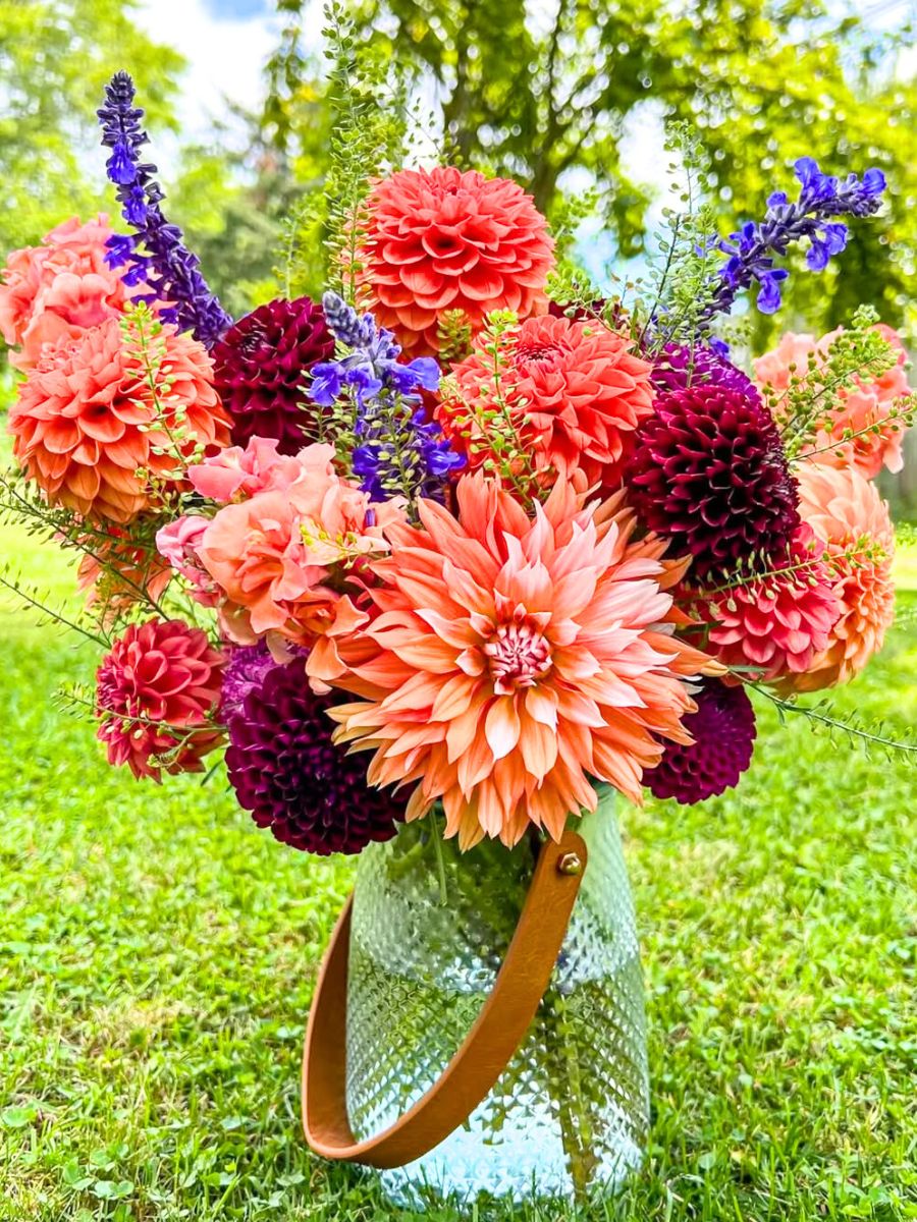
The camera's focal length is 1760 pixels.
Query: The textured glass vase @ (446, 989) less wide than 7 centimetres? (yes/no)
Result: no
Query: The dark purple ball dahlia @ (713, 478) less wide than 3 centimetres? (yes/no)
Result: no
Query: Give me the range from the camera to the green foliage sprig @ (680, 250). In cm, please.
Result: Approximately 81.0 centimetres.
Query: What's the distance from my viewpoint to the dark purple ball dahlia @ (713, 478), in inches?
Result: Somewhere near 29.3 inches.
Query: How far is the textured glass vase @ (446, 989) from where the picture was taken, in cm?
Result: Estimated at 89.7 centimetres.
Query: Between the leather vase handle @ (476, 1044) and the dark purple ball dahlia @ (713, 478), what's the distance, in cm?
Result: Best guess: 29.4 centimetres.
